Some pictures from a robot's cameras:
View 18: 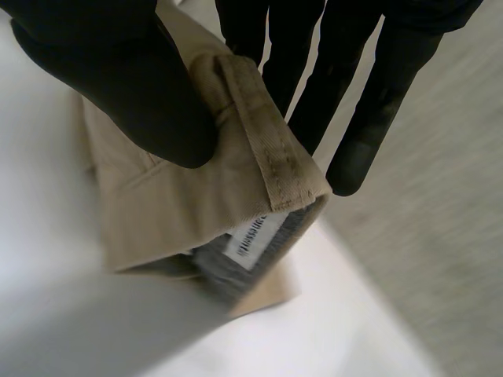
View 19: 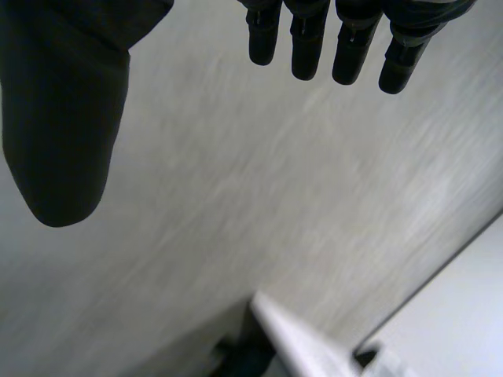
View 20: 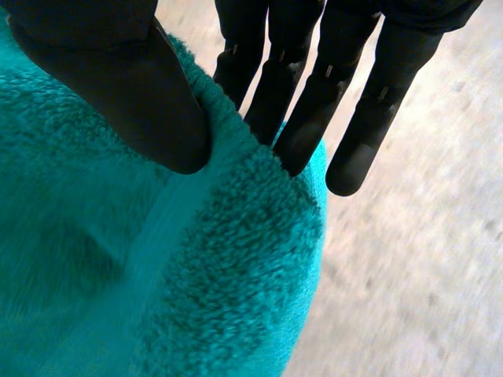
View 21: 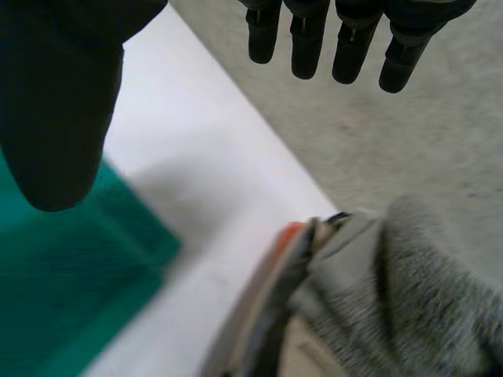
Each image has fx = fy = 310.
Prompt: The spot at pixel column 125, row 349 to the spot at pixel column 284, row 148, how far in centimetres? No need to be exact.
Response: 47 centimeters

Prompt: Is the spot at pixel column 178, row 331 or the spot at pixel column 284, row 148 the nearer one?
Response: the spot at pixel column 178, row 331

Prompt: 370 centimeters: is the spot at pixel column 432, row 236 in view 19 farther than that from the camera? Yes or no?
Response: no

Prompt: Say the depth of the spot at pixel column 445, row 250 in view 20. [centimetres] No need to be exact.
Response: 54 centimeters

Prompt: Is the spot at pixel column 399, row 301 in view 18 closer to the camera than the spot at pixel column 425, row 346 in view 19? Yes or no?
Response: yes

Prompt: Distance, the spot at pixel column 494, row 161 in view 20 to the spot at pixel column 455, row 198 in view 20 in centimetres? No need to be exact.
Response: 13 centimeters

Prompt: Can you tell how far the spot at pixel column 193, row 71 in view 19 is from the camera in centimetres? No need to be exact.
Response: 68 centimeters

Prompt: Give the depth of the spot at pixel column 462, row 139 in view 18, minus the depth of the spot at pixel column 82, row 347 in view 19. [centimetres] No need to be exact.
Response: -32 centimeters

